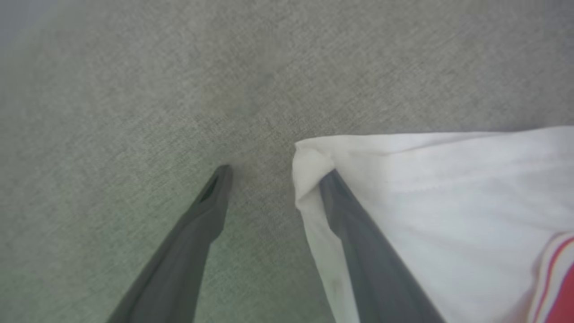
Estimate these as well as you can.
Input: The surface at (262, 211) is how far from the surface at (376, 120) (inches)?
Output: roughly 2.5 in
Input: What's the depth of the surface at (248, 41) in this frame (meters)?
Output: roughly 0.096 m
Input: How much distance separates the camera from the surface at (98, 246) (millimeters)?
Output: roughly 102 mm
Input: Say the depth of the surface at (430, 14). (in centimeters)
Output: roughly 9.2 cm
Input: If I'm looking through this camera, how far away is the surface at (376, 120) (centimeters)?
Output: roughly 9.3 cm
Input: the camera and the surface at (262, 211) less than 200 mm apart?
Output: yes
